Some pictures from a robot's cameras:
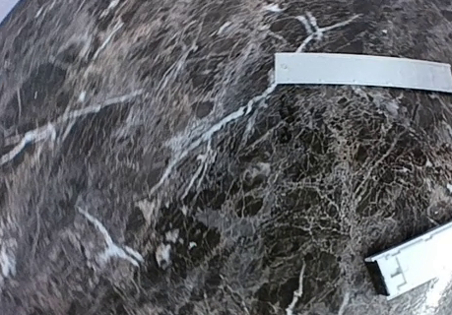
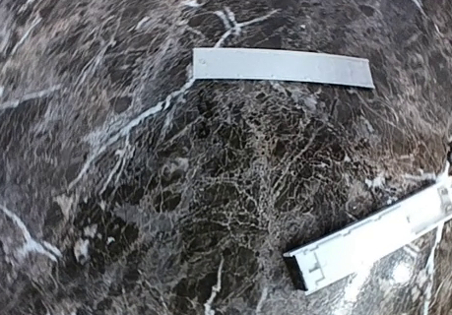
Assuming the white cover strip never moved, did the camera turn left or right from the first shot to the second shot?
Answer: right
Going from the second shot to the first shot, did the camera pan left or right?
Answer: left
